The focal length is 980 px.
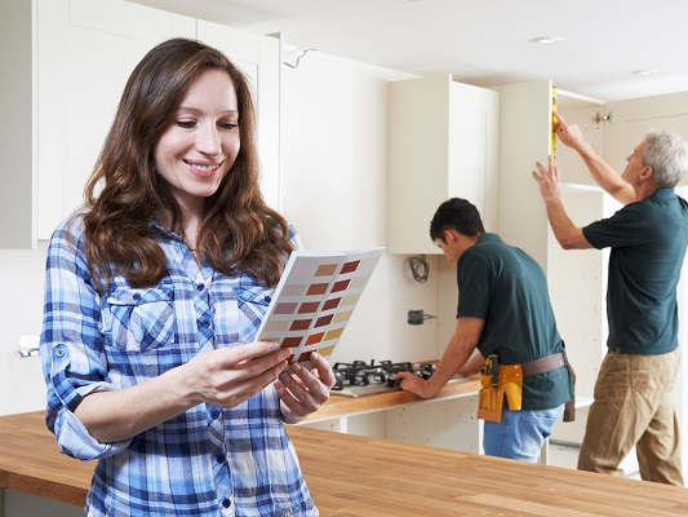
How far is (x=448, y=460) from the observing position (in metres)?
2.40

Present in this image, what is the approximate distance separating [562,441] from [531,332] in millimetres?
1923

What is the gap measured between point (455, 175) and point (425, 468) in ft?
8.49

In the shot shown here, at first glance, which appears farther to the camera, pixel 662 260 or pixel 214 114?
pixel 662 260

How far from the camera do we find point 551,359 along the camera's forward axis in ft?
12.4

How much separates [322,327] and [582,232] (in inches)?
112

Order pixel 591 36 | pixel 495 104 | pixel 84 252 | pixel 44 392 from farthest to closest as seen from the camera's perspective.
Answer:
pixel 495 104, pixel 591 36, pixel 44 392, pixel 84 252

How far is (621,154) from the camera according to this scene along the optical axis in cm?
504

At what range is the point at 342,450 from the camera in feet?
8.26

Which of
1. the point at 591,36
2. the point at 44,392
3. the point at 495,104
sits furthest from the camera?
the point at 495,104

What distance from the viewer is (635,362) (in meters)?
3.92

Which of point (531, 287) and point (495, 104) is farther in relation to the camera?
point (495, 104)

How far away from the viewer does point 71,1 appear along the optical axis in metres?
3.02

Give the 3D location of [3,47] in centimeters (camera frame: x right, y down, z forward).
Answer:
(-107, -66, 305)

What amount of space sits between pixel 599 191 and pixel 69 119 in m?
3.18

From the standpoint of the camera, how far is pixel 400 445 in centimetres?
260

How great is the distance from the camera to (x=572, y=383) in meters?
3.95

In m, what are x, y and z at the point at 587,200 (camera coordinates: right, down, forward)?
(1.35, -0.32, 5.41)

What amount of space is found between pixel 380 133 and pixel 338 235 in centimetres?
59

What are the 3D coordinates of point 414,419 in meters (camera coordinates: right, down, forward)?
(0.35, 0.78, 4.77)

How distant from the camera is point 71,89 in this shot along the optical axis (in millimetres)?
3036

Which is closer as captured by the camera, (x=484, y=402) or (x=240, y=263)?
(x=240, y=263)

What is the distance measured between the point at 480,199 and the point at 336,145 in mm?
805
